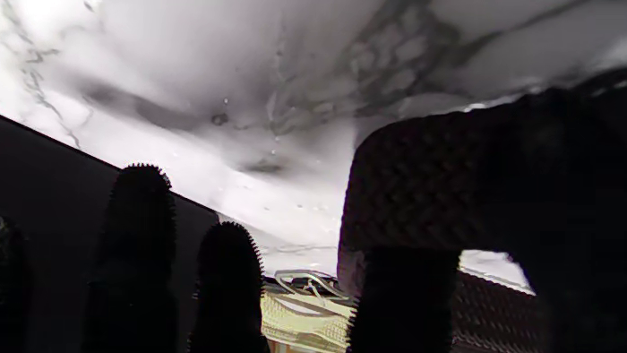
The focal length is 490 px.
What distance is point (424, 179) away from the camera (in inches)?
4.44

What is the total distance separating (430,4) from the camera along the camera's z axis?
0.09 m

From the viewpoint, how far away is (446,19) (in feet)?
0.31

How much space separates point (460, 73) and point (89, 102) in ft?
0.33

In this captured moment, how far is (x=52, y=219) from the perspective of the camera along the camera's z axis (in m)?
0.16

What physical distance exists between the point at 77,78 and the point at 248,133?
5.1 cm

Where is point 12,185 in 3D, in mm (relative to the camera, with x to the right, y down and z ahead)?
(-99, 3, 146)

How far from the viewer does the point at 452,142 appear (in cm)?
11.1

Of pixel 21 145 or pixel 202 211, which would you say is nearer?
pixel 21 145

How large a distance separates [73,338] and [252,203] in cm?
9.0

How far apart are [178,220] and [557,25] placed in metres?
0.15

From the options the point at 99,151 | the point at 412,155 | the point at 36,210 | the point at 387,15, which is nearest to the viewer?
the point at 387,15

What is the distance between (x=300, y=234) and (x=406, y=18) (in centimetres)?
16.2

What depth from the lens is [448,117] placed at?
11.3cm

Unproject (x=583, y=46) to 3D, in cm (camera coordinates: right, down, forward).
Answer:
(4.7, -2.3, 9.9)

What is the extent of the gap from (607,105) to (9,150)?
16.0 centimetres

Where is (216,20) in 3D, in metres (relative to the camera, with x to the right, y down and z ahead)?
(-0.020, -0.032, 0.099)

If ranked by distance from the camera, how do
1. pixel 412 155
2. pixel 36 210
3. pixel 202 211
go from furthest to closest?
pixel 202 211 → pixel 36 210 → pixel 412 155

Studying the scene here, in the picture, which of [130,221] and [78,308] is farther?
[78,308]

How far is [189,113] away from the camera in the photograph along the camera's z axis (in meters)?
0.14

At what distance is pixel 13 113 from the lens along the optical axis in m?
0.15

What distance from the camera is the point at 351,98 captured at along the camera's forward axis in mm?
121
